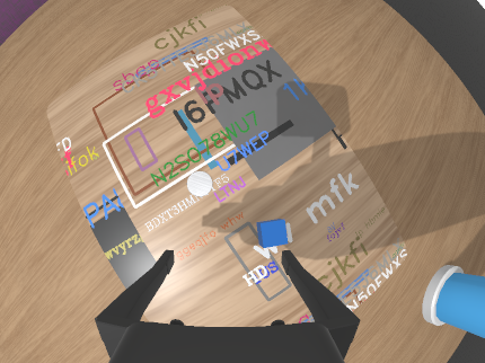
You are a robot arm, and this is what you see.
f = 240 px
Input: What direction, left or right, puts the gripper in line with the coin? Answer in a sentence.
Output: That's left.
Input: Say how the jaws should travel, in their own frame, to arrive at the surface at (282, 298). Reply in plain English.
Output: 0.056 m right, 0.078 m down and 0.054 m forward to reach the surface at (282, 298).
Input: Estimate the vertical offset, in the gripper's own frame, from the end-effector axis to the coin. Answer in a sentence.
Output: Shift 0.037 m up to line up.
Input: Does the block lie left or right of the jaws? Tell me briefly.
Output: Confirmed: right.
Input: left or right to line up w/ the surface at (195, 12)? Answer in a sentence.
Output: Pretty sure it's left.
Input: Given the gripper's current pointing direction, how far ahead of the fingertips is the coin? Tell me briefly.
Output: About 0.082 m.
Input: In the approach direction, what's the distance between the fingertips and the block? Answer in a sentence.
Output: That'd be 0.052 m.
